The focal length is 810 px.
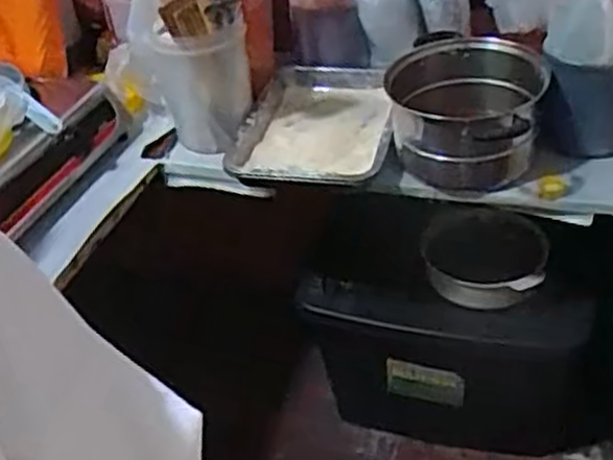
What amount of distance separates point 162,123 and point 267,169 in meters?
0.288

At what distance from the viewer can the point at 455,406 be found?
5.229ft

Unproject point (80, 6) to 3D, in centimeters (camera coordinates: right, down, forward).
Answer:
(-49.4, -49.0, 174.7)

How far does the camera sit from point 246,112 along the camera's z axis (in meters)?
1.393

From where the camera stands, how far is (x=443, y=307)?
1512 millimetres

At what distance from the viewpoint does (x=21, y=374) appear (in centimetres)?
27.9

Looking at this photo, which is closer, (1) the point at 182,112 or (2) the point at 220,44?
(2) the point at 220,44

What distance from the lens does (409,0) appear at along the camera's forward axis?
1467mm

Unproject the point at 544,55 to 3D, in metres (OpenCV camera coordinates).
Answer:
(0.365, -0.267, 1.215)

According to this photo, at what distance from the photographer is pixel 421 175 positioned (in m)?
1.318

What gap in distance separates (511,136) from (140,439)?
871 millimetres

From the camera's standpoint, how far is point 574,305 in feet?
4.519

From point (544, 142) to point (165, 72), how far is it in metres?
0.661

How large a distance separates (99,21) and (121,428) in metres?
1.524

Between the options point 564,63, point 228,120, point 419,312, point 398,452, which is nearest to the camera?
point 564,63

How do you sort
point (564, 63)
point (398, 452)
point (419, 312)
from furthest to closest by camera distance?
point (398, 452) → point (419, 312) → point (564, 63)

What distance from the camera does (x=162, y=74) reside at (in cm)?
142.7

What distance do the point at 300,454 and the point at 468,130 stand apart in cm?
80.9

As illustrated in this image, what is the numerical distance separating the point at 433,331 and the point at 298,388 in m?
0.382

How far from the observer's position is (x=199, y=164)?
4.613 feet

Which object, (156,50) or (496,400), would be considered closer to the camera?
(156,50)

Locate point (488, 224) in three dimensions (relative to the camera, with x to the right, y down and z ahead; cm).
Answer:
(34.7, -1.1, 153.8)

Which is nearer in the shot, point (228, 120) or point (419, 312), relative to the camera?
point (228, 120)
